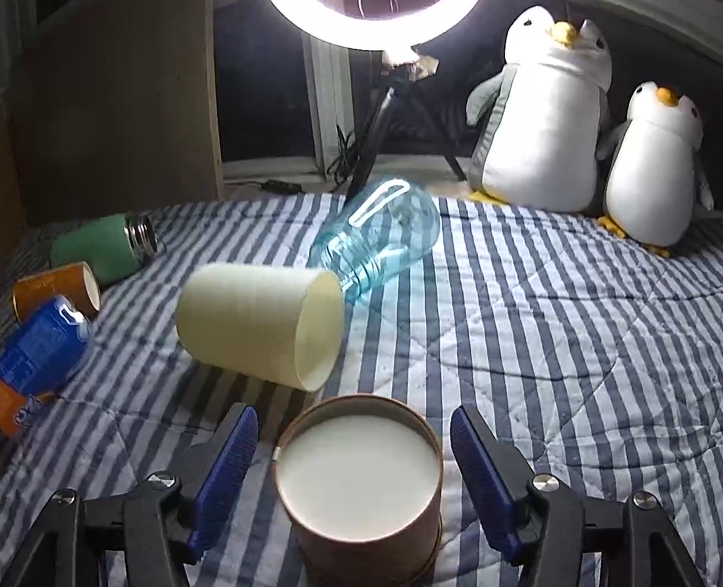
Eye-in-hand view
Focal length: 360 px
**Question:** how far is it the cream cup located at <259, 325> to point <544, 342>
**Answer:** 20.2 centimetres

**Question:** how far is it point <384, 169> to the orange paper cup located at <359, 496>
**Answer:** 51.5 centimetres

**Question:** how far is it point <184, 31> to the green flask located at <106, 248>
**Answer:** 32.2 centimetres

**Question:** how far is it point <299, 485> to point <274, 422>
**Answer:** 11.8 centimetres

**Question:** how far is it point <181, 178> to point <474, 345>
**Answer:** 45.6 centimetres

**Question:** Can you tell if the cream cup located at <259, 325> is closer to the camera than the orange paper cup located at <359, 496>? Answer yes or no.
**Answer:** no

